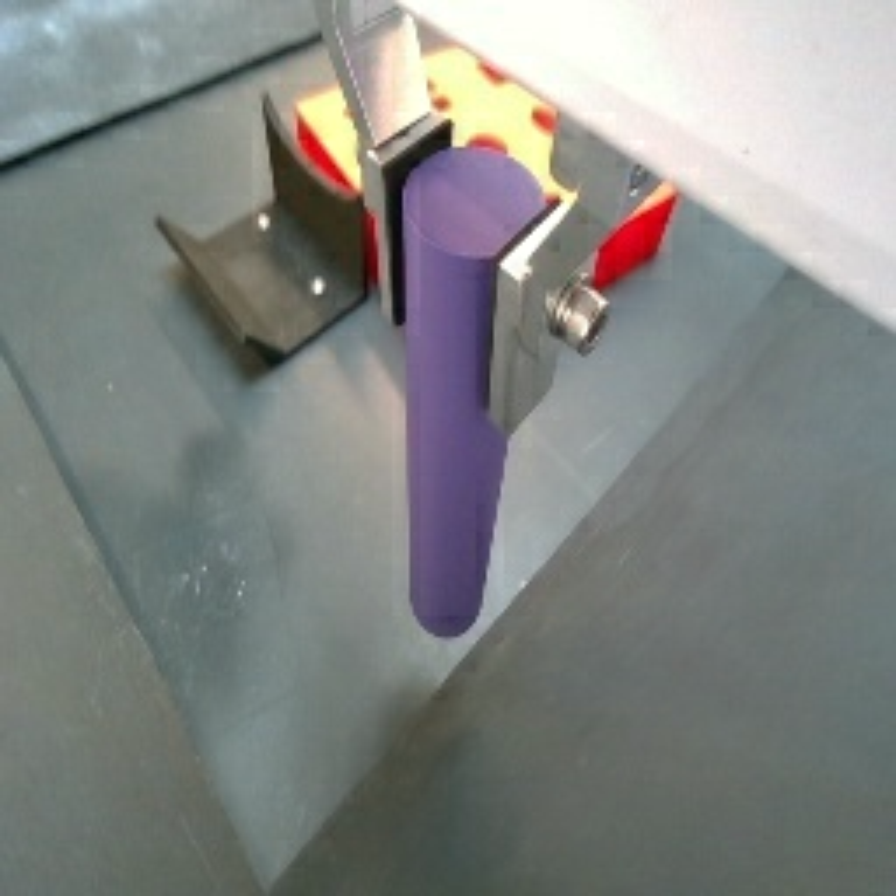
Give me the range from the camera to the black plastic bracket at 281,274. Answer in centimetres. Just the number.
41.9
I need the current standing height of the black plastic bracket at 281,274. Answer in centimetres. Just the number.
5.7
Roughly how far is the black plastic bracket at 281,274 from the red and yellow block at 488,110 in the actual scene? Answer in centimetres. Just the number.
20.7
